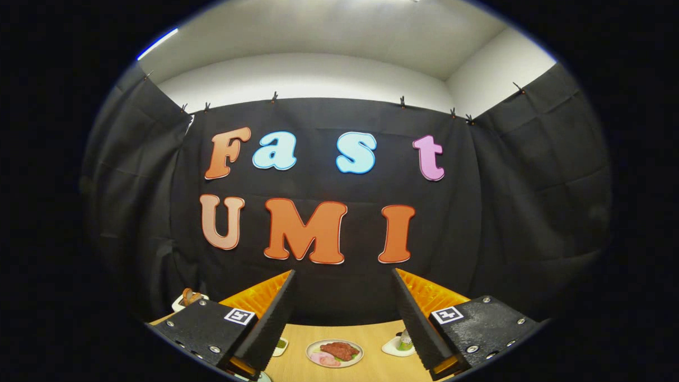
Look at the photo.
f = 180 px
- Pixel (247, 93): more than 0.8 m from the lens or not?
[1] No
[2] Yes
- 2
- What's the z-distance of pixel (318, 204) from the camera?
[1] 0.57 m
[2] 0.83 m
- 2
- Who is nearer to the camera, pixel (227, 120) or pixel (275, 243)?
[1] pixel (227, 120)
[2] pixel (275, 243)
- 2
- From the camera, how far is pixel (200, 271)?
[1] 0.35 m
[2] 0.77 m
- 2
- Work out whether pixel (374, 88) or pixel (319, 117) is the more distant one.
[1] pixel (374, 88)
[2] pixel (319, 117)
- 1
